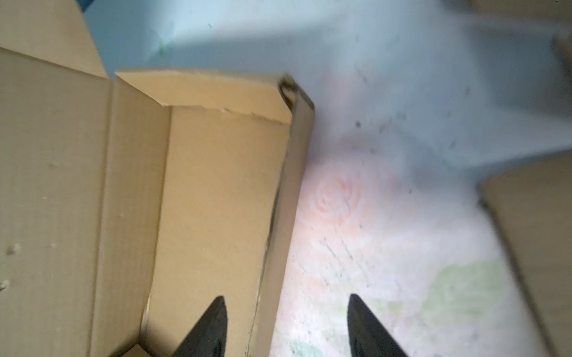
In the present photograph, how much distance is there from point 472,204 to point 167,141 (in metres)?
0.261

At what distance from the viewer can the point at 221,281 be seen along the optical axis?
20.4 cm

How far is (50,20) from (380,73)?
0.223 metres

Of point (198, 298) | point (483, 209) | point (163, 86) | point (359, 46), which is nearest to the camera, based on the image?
point (483, 209)

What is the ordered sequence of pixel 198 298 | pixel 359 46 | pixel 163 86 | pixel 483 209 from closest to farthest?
pixel 483 209 < pixel 359 46 < pixel 163 86 < pixel 198 298

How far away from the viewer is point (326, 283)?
6.41 inches

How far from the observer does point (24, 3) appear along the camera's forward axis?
5.31 inches

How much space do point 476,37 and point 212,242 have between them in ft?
0.785

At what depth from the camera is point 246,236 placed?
19.2cm

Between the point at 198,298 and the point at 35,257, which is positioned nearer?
the point at 35,257

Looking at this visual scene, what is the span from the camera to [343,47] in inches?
6.16

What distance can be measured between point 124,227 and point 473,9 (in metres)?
0.310

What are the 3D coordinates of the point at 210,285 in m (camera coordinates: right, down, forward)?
(-0.074, 0.099, 0.210)

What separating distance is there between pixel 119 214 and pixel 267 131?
0.160 metres

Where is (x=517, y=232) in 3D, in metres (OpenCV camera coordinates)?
(0.125, 0.027, 0.118)

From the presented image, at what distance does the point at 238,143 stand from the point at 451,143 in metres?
0.155

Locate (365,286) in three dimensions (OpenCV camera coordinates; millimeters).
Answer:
(56, 71, 151)

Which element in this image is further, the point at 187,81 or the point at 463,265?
the point at 187,81

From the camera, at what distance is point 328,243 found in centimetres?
16.2

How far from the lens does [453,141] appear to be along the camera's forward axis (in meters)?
0.131

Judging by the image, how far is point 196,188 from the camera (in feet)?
0.710

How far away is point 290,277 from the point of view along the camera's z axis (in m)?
0.174

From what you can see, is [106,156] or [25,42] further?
[106,156]
